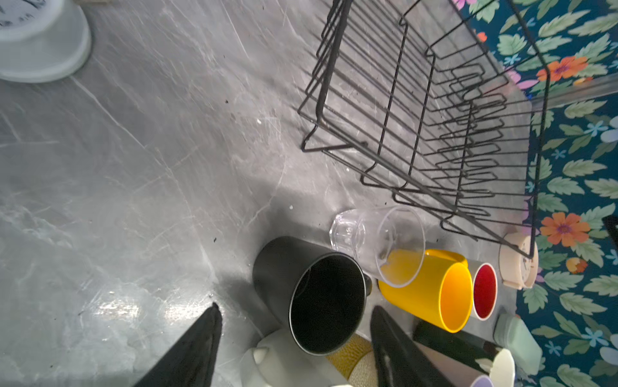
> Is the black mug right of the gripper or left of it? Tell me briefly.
Going by the photo, right.
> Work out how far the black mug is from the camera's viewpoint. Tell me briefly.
About 24.5 cm from the camera.
